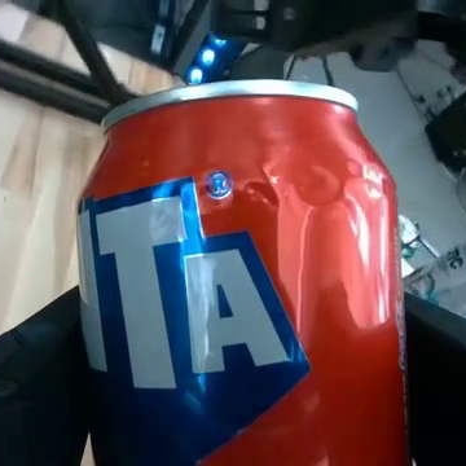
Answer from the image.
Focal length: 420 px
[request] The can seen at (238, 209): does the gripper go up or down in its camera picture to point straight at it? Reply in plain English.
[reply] Going by the hand-eye camera, the hand must shift toward the can seen at (238, 209) up.
